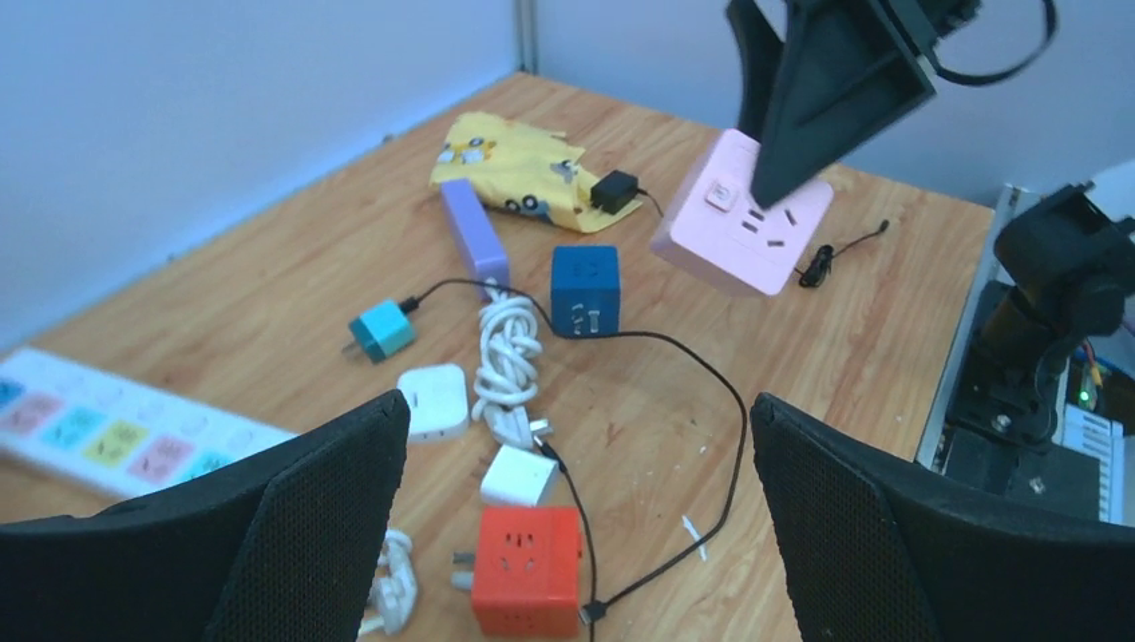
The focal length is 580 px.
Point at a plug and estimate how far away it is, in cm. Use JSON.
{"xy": [380, 328], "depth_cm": 49.9}
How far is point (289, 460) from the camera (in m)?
0.095
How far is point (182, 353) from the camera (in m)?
0.518
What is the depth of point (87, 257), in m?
0.568
